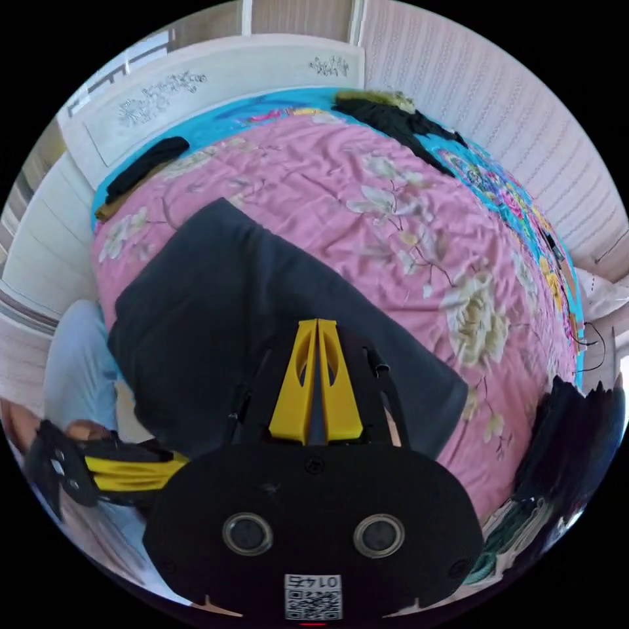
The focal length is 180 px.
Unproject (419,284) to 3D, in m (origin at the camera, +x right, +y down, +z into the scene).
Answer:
(0.153, -0.055, 0.245)

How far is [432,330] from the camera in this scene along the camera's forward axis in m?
0.228

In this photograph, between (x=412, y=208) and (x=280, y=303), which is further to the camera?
(x=412, y=208)

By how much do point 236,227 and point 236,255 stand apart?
4.5 cm

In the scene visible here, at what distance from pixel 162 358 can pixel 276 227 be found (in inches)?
9.42

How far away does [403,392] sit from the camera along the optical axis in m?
0.183

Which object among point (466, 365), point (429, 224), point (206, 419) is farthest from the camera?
point (429, 224)

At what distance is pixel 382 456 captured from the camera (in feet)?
0.147

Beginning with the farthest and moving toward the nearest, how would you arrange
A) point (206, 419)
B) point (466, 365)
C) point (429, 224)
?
point (429, 224), point (466, 365), point (206, 419)

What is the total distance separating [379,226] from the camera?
266 millimetres

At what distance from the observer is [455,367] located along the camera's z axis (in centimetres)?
21.3

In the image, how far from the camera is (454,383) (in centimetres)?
18.5

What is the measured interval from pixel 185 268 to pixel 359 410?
0.863 feet

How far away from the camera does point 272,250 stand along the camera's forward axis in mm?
216

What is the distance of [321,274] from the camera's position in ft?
0.703

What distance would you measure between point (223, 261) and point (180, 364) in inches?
5.49

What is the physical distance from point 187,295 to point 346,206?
279 mm

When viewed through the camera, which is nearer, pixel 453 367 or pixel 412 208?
pixel 453 367

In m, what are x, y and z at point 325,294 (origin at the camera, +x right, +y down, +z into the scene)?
(0.010, -0.031, 0.209)

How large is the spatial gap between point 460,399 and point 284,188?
16.57 inches

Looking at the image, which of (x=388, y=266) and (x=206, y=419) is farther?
(x=388, y=266)

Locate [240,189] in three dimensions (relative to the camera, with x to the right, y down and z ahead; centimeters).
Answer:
(-13.6, -23.6, 26.4)

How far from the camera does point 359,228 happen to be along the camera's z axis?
260 mm
